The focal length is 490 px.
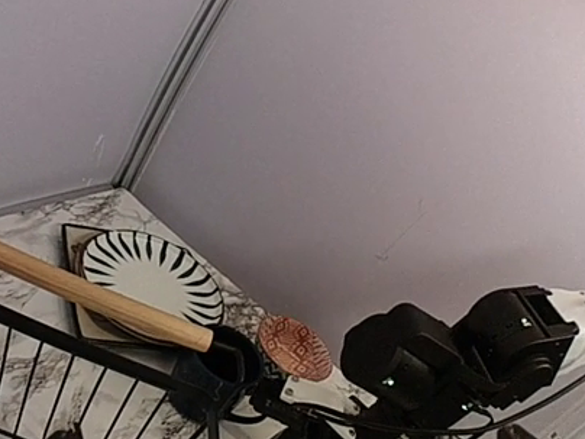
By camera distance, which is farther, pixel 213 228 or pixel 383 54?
pixel 213 228

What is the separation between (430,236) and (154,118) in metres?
0.50

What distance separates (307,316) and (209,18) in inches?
20.33

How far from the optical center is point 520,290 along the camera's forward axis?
37.3cm

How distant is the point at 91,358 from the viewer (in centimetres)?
33.2

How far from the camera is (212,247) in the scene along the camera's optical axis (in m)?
0.85

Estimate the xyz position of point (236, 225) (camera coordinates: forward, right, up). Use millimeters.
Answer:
(820, -94, -10)

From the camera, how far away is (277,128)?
75.8cm

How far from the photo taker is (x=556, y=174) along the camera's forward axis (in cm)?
61.4

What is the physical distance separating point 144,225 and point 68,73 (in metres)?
0.29

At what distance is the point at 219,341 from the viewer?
55.1 centimetres

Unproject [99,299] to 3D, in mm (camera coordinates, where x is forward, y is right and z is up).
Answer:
(317, -133, -55)

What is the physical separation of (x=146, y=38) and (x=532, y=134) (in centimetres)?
57.2

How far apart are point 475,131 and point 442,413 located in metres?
0.42

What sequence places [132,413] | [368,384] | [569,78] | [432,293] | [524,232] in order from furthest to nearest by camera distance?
[432,293]
[524,232]
[569,78]
[132,413]
[368,384]

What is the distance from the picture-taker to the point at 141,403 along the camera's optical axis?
0.50 meters

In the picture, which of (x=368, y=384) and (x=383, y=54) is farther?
(x=383, y=54)

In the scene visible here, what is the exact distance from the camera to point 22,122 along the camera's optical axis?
0.56 m

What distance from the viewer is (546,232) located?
634 millimetres

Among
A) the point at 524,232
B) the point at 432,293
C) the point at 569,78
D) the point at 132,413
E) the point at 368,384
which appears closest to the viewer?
the point at 368,384

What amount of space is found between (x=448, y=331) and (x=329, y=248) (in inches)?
16.18

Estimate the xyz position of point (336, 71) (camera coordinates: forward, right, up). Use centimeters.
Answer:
(70.4, 6.6, 21.9)
